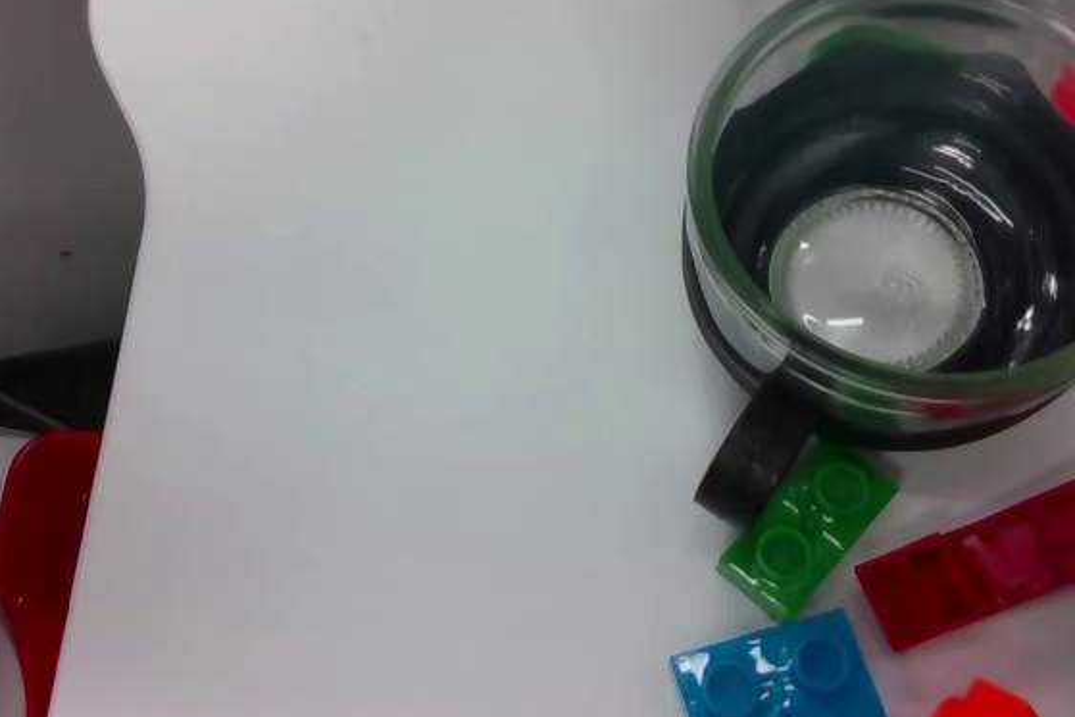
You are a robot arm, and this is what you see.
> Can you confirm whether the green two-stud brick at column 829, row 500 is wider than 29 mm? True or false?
False
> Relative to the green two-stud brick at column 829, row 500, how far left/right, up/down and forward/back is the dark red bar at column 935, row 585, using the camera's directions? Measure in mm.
Right 17 mm; down 14 mm; back 4 mm
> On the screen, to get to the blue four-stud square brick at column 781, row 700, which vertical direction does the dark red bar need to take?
Down
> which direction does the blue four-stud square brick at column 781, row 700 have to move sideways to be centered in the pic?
Left
